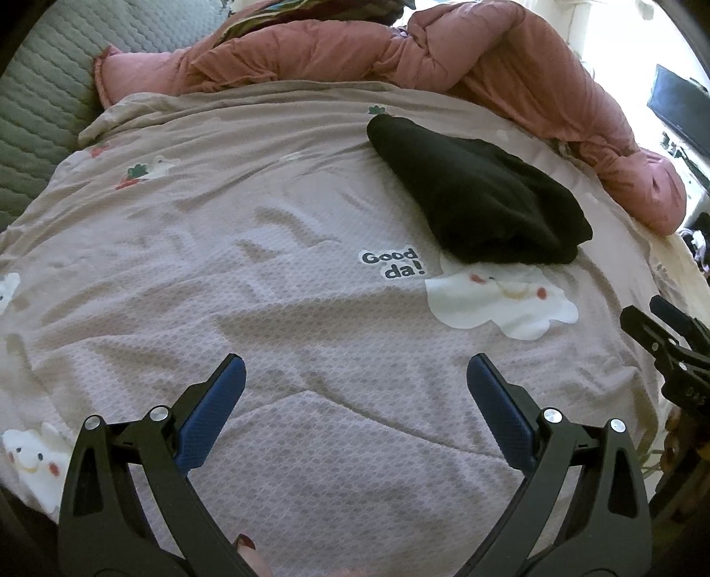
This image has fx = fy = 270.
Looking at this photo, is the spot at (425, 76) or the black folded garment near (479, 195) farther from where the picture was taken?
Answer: spot at (425, 76)
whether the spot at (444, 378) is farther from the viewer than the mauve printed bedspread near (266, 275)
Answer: No
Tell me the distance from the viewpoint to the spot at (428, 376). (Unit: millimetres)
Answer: 143
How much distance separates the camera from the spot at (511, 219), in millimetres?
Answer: 183
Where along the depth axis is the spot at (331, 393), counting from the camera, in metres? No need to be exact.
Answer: 0.13
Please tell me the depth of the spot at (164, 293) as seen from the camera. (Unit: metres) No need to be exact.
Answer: 0.15
